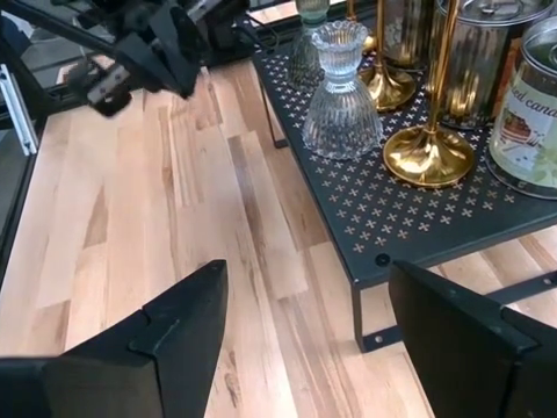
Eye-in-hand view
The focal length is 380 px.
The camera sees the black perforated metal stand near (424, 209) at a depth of 10 inches.
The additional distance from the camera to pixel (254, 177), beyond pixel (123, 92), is 6 inches.
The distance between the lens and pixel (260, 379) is 14 inches.
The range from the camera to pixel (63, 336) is 16 inches.
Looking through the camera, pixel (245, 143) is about 22 inches away.
